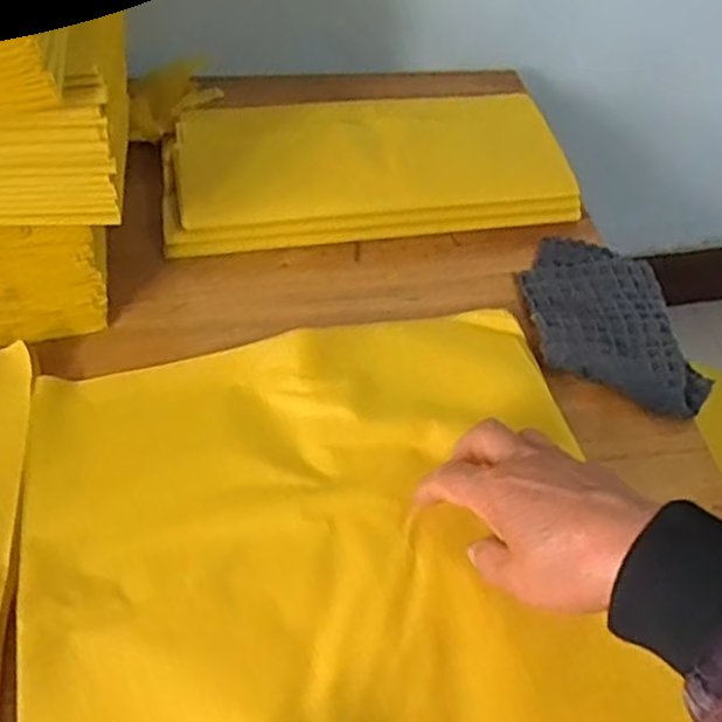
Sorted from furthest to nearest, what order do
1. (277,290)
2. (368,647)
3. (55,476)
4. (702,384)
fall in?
(277,290) > (702,384) > (55,476) > (368,647)

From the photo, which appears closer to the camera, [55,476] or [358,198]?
[55,476]

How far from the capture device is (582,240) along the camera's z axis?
0.60m

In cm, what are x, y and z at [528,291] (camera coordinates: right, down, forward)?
(12.1, -5.0, 54.4)

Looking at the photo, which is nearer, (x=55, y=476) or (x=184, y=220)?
(x=55, y=476)

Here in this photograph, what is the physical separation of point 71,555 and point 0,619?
0.143ft

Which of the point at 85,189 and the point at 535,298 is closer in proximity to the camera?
the point at 85,189

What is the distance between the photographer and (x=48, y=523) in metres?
0.41

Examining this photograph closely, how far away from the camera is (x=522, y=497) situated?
354 mm

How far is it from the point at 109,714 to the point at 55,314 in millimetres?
255

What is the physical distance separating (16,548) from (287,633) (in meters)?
0.15

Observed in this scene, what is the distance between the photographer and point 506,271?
566 mm

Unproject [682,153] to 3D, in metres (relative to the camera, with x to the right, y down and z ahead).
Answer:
(0.431, -0.278, 1.011)

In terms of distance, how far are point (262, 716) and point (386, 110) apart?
442mm

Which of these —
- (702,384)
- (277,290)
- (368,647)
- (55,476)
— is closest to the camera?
(368,647)

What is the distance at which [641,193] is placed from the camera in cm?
104.5

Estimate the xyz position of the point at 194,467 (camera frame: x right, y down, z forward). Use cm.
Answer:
(-9.6, 6.2, 43.5)

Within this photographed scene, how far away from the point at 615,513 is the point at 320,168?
0.35m

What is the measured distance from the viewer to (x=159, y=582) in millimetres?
394

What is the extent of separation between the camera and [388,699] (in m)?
0.37

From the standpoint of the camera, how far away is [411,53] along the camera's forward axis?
1.01 meters

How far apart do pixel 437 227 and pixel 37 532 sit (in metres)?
0.35

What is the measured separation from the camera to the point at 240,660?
1.234ft
